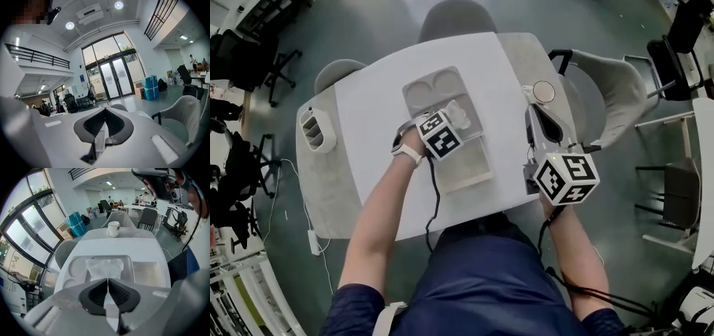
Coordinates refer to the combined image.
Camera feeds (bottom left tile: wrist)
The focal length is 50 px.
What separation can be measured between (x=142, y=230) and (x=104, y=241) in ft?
1.071

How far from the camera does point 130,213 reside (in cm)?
264.6

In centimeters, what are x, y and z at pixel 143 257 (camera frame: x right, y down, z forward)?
(18.1, 2.1, 21.1)

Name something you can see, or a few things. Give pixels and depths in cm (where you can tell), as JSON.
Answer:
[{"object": "white mug", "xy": [113, 229], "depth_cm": 27.4}, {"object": "white table", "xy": [124, 245], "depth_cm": 27.6}, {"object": "grey moulded tray", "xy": [79, 266]}, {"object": "plain shallow box", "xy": [149, 273], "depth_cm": 17.2}, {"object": "crumpled clear plastic bag", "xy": [105, 268]}]

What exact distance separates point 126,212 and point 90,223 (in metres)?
2.370

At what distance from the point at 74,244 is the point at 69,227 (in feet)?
5.686

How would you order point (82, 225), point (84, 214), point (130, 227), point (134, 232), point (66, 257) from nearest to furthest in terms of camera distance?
point (134, 232) → point (66, 257) → point (130, 227) → point (82, 225) → point (84, 214)

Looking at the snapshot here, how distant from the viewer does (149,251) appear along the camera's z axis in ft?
0.735

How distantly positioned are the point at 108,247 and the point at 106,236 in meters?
0.111

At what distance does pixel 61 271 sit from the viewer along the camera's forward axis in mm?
266

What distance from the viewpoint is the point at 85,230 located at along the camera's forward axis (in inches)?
74.26

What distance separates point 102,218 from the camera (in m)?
2.586

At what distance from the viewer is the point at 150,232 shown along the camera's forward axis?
308mm

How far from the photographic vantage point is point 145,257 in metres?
0.207

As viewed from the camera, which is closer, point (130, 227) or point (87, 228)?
point (130, 227)

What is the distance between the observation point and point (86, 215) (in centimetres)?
271.6

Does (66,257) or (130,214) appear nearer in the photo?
(66,257)

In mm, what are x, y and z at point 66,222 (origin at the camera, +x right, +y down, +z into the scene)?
(-1373, -1070, 1276)
